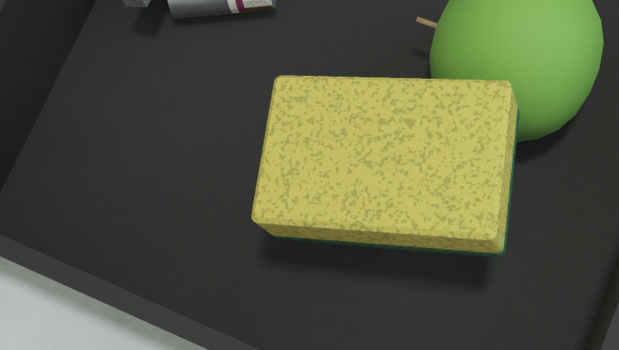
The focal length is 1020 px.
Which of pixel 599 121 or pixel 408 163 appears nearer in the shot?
pixel 408 163

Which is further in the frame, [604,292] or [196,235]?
[196,235]

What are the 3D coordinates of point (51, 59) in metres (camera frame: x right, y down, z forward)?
(-0.127, -0.057, 0.500)

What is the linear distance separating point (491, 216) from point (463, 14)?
93 mm

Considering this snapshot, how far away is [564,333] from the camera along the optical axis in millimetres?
447

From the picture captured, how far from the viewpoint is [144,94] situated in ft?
1.65

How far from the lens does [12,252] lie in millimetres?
416

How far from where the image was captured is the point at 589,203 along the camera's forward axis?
0.46 meters

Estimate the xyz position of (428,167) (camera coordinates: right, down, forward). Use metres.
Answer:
(0.045, -0.003, 0.384)

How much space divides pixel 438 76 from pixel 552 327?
0.12 m

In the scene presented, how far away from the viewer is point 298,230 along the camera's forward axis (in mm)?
403

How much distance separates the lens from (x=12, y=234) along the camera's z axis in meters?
0.49

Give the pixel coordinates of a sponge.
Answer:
[389, 163]

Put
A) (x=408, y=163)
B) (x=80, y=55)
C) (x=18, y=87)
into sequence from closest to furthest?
(x=408, y=163) → (x=18, y=87) → (x=80, y=55)

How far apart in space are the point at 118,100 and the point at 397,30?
142 millimetres

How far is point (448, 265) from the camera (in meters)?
0.46

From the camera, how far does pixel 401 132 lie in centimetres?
39.2

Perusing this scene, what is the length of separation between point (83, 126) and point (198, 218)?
0.08 meters
